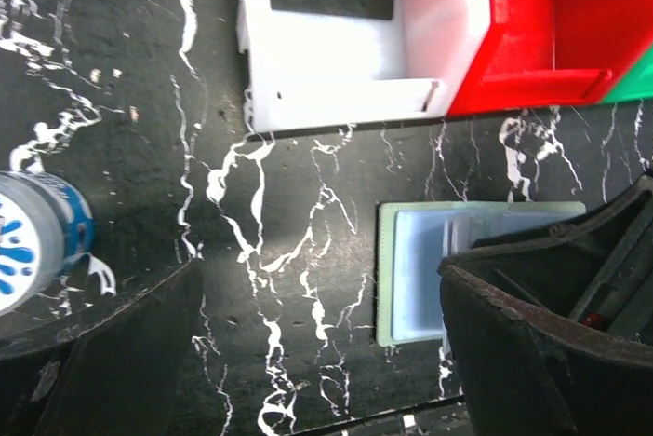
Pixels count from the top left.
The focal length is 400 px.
How far should you strafe to line up with the blue-and-white container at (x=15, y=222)?

0.130 metres to the left or so.

The blue-and-white container: still ahead of the fingertips after they advance 0.01 metres in the direction they face? Write 1 for yes and 0 for no.

1

